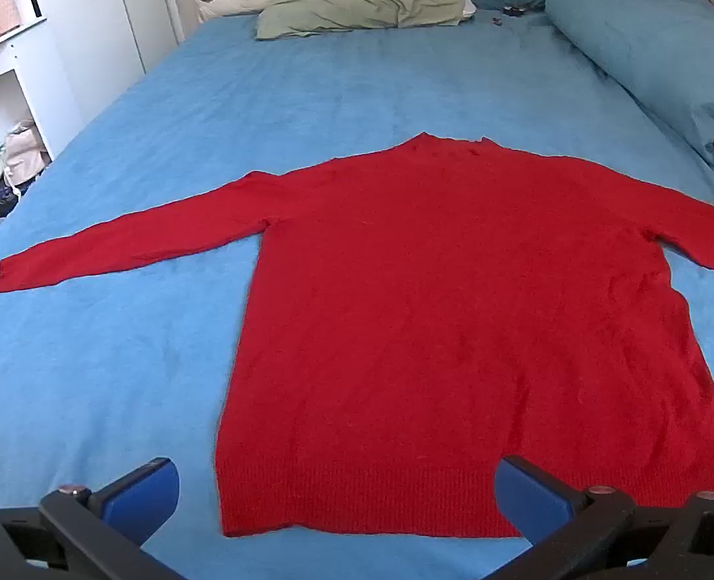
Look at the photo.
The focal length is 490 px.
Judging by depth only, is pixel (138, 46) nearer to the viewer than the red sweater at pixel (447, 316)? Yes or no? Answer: no
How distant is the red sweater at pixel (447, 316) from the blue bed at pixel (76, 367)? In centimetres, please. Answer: approximately 36.5 centimetres
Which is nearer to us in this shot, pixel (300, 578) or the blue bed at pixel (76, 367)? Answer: pixel (300, 578)
